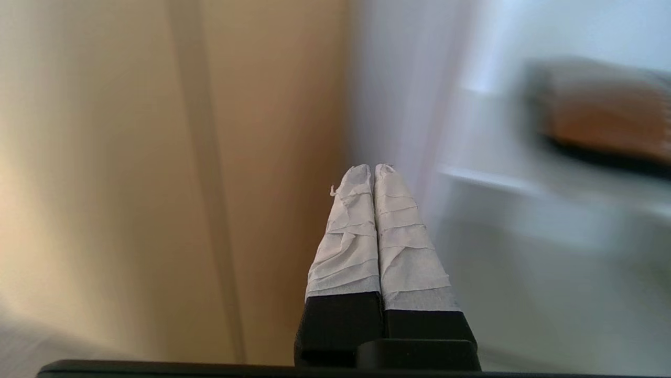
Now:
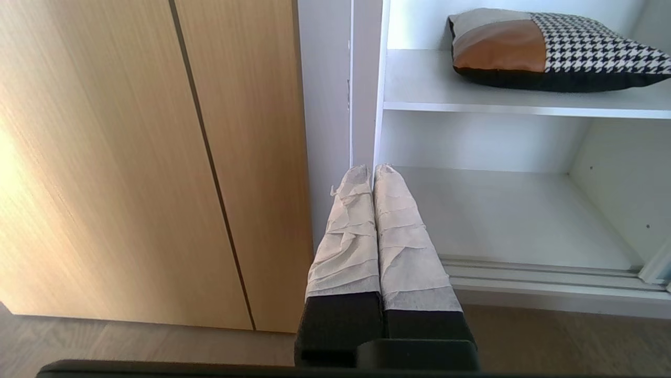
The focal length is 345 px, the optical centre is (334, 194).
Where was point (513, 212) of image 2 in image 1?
[578, 303]
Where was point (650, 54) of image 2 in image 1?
out of view
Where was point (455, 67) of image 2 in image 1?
[546, 135]
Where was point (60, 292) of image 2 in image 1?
[48, 309]
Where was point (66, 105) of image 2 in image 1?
[53, 131]
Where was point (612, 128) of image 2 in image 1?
out of view
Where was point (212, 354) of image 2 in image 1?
out of view
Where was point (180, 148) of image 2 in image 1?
[179, 202]
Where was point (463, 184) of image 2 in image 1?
[518, 252]
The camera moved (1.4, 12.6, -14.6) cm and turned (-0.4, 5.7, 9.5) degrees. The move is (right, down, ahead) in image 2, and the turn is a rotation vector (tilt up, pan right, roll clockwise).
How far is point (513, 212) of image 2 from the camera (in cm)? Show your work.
In image 1: (578, 303)
Lens distortion: small
Without the rotation = (578, 303) rotated by (0.4, -5.7, -9.5) degrees = (543, 257)
Disparity in y = 257 - 212 = 45 px
Pixels from centre = 257 - 194 = 63 px
Depth = (focal length * move down - pixels from centre * move ahead) / disparity = (345 * 12.6 - 63 * (-14.6)) / 45 = (4347 - (-919.8)) / 45 = 5266.8 / 45 = 117.0 cm
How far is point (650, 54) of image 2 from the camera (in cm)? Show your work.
In image 1: out of view, so can't triangulate
Depth ≈ 68.5 cm
